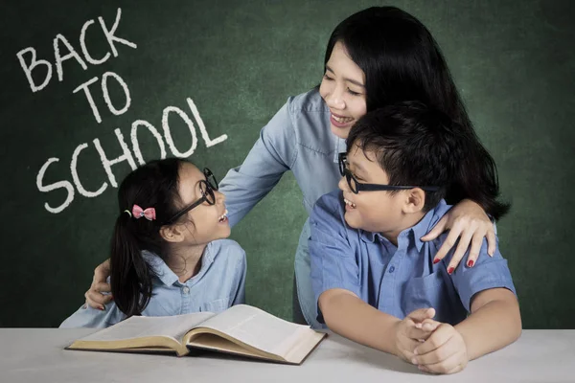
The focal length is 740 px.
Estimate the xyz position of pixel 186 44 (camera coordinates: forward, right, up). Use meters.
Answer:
(3.03, -0.41, 0.60)

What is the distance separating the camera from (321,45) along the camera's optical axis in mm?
2982

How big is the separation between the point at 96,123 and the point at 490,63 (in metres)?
1.63

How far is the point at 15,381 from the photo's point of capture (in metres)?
1.00

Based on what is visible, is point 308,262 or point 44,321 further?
point 44,321

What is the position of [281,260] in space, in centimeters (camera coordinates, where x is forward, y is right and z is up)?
(307, -3, -29)

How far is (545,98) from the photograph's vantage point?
2971mm

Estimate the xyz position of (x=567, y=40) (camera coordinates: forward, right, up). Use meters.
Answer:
(2.96, 1.13, 0.61)

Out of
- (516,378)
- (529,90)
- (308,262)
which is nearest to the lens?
(516,378)

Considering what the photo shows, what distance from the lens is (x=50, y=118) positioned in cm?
306

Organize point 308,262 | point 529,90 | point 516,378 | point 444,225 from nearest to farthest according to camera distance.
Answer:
point 516,378
point 444,225
point 308,262
point 529,90

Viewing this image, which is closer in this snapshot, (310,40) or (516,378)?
(516,378)

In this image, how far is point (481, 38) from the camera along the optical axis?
9.77ft

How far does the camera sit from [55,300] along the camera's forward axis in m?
3.12

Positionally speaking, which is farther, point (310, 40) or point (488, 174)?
point (310, 40)

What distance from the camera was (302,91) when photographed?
118 inches

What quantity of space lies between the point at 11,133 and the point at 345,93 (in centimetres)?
199

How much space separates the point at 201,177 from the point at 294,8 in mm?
1378

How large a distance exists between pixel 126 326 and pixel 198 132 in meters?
1.86

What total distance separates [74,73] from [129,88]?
24cm

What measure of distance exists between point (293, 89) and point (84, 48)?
88 cm

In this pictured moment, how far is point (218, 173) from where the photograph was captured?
119 inches

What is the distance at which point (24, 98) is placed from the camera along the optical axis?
3.07 meters
